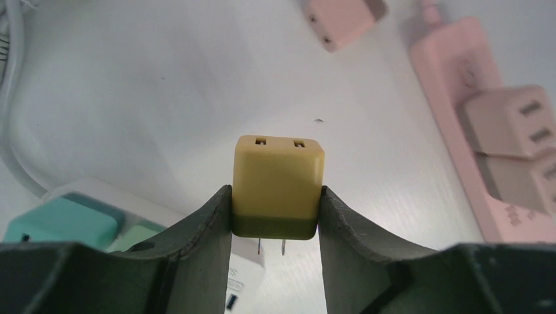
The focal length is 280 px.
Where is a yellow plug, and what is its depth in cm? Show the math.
Pixel: (278, 163)
Edges: (274, 238), (280, 137)
Apparent size = √((280 − 274)² + (238 − 137)²) = 101 px
Physical size ≈ 4.6 cm
Depth = focal length × physical size ÷ apparent size = 280 × 4.6 ÷ 101 = 12.8 cm
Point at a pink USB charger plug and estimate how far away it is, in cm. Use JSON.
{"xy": [495, 119], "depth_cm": 17.3}
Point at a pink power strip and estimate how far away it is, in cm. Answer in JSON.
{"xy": [454, 65], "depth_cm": 20.3}
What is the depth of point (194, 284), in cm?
7.4
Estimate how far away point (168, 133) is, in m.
0.218
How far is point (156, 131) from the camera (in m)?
0.217
